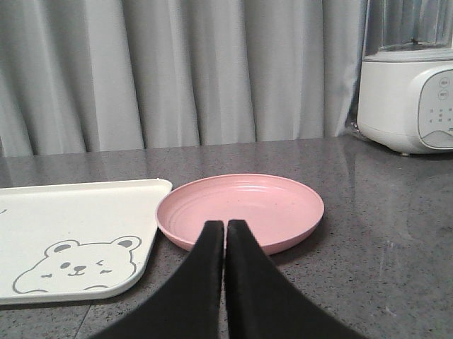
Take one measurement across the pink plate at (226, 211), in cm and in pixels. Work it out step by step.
True size: about 19.0 cm
Endpoints: (157, 208), (320, 217)
Size in the image = sqrt((320 - 157)^2 + (217 - 208)^2) = 163 px
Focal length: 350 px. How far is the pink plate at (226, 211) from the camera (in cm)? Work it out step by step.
Depth = focal length * true size / size in the image = 350 * 19.0 / 163 = 40.8 cm
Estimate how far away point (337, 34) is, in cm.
74.7
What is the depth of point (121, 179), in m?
0.61
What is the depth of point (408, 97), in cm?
57.8
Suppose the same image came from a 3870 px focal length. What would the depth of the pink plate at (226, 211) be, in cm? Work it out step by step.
Depth = focal length * true size / size in the image = 3870 * 19.0 / 163 = 451.1 cm
